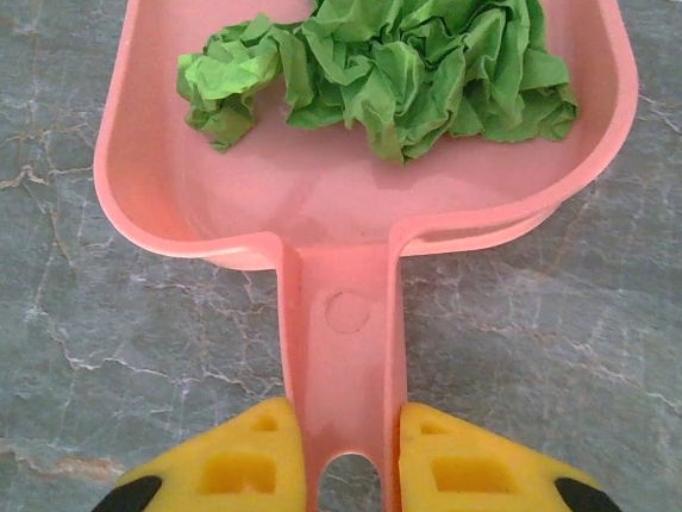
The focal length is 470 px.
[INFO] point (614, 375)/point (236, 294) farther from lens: point (236, 294)
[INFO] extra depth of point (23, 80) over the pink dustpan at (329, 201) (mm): 46
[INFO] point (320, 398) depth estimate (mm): 95
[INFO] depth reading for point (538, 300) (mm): 122
